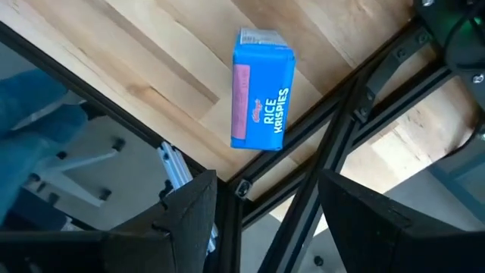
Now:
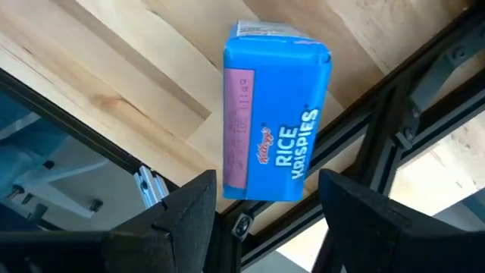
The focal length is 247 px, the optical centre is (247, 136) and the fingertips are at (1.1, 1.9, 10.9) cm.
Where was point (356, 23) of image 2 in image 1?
[329, 31]
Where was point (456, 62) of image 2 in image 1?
[400, 59]
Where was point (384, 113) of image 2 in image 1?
[347, 98]
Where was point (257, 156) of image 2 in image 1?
[252, 117]
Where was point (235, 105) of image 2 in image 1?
[239, 85]
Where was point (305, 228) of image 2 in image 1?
[291, 195]
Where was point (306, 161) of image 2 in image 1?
[283, 121]
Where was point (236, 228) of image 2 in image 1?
[238, 191]
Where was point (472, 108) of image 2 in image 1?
[418, 94]
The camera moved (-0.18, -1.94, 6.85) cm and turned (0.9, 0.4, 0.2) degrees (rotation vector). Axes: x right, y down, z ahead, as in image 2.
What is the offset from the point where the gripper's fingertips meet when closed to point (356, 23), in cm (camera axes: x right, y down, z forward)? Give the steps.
Match in image 1: (329, 31)
Lens distortion: small
Without the rotation = (329, 31) rotated by (-0.9, -0.4, -0.2) degrees = (326, 36)
Shift in x = 326 - 356 = -30 px
Pixels from centre = 326 - 247 = 79 px
Depth = (focal length × move right - pixels from centre × move ahead) / shift = (247 × (-0.18) - 79 × 6.85) / (-30) = (-44.46 - 541.15) / (-30) = -585.61 / (-30) = 19.5 cm
Right of the camera = (x - centre x) × depth / focal length = (356 - 247) × 19.5 / 247 = 8.6 cm
Down from the camera = (y - centre y) × depth / focal length = (23 - 136) × 19.5 / 247 = -8.9 cm
From the fingertips = (right, down, depth) - fingertips = (8.6, -8.9, 19.5) - (1.1, 1.9, 10.9) = (7.5, -10.8, 8.6) cm
Between the fingers? no
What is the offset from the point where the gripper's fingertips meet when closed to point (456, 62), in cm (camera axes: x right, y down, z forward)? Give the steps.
Match in image 1: (400, 59)
Lens distortion: small
Without the rotation = (400, 59) rotated by (-0.9, -0.4, -0.2) degrees = (397, 63)
Shift in x = 397 - 456 = -59 px
Pixels from centre = 397 - 247 = 150 px
Depth = (focal length × move right - pixels from centre × move ahead) / shift = (247 × (-0.18) - 150 × 6.85) / (-59) = (-44.46 - 1027.5) / (-59) = -1071.96 / (-59) = 18.2 cm
Right of the camera ≈ 15.6 cm
Down from the camera ≈ -5.5 cm
From the fingertips = (right, down, depth) - fingertips = (15.6, -5.5, 18.2) - (1.1, 1.9, 10.9) = (14.5, -7.4, 7.3) cm
Between the fingers? no
